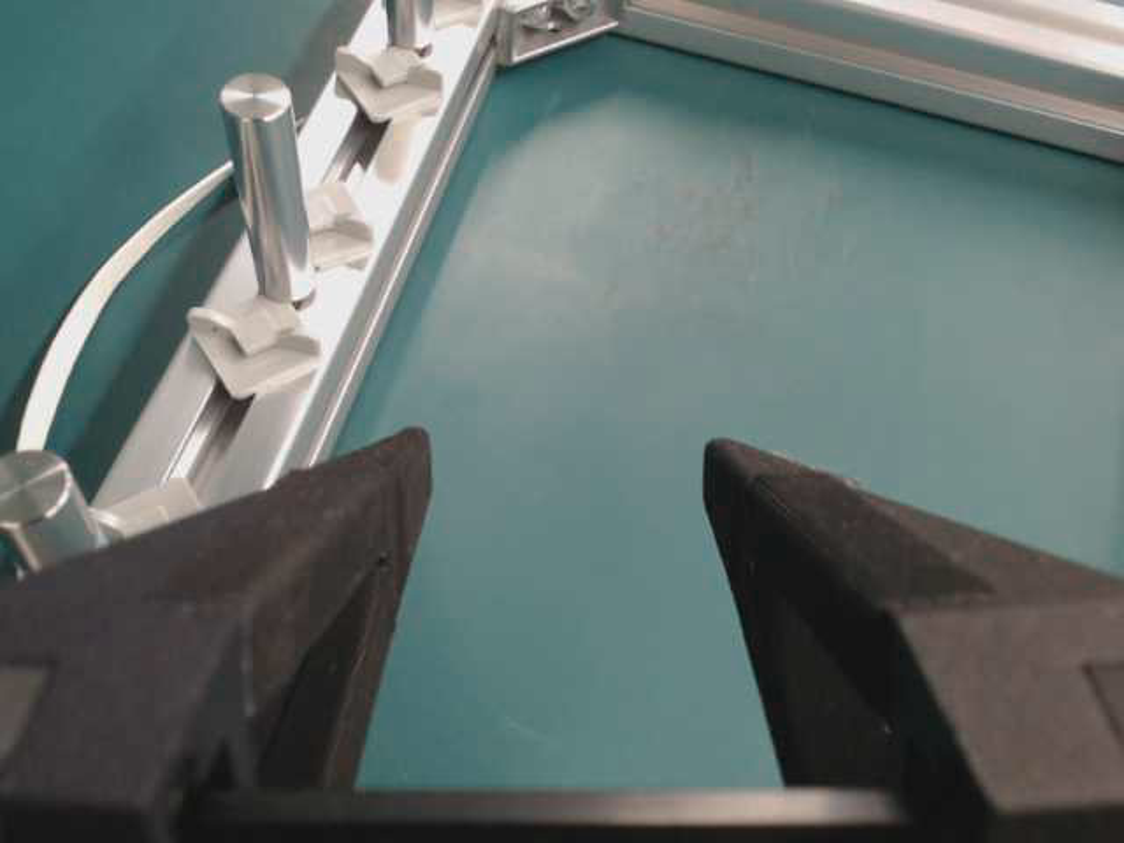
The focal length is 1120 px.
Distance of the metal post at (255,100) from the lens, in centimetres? 18.9 centimetres.
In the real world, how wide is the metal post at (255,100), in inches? 0.4 inches.
